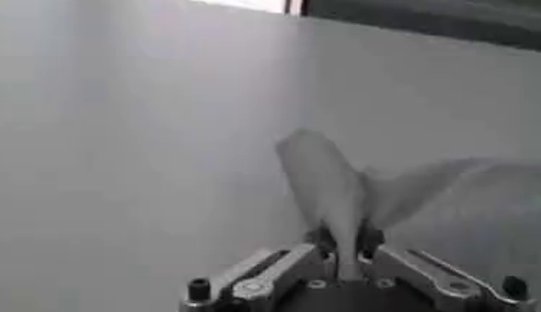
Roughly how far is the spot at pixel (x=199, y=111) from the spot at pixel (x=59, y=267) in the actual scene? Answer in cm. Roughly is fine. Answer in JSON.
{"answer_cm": 15}
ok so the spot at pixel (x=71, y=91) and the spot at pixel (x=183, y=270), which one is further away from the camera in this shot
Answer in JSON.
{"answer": "spot at pixel (x=71, y=91)"}
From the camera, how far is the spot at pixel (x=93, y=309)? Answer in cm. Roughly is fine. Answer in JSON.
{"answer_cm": 19}
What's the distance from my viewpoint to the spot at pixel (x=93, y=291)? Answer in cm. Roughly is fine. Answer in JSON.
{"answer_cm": 20}
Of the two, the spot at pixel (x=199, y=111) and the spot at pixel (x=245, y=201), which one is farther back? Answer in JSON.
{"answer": "spot at pixel (x=199, y=111)"}
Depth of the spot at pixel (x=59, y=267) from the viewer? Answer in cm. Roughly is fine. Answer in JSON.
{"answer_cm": 21}
